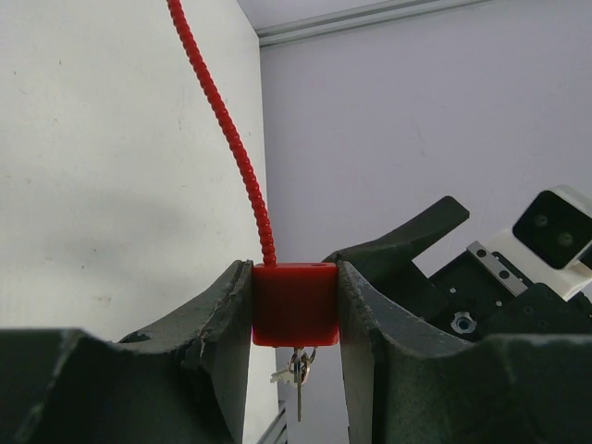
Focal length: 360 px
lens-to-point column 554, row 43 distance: 620 millimetres
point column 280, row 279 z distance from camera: 137 millimetres
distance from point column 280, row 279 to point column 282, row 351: 585 millimetres
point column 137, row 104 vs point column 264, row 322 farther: point column 137, row 104
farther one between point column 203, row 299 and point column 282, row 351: point column 282, row 351
